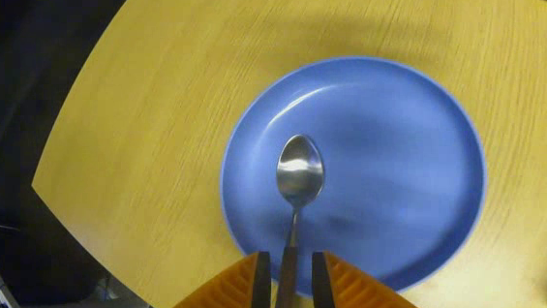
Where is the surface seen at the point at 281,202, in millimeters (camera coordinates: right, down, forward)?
(6, 47, 263)

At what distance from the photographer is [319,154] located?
261mm

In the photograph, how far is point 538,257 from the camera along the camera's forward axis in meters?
0.171

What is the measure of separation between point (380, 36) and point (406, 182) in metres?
0.163

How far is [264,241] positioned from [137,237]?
0.163 m

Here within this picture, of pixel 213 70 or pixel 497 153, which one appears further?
pixel 213 70

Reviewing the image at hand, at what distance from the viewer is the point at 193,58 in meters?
0.356

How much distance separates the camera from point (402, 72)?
236 millimetres

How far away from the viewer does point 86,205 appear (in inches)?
14.51

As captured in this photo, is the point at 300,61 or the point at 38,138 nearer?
the point at 300,61

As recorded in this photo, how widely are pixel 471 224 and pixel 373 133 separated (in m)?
0.114

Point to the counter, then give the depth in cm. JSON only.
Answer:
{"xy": [167, 84], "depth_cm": 36.0}

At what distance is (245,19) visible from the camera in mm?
342

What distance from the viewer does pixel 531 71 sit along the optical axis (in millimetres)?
208

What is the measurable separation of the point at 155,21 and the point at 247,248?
38.2 centimetres

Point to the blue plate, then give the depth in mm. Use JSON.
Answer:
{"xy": [400, 133], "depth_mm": 240}

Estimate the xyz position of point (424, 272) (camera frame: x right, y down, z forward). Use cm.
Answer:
(10.4, 9.8, 19.1)

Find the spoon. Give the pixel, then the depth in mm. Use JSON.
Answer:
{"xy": [295, 205], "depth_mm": 257}

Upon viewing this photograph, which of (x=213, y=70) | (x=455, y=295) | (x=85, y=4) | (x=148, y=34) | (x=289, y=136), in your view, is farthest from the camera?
(x=85, y=4)

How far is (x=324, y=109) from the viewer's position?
26.7 cm
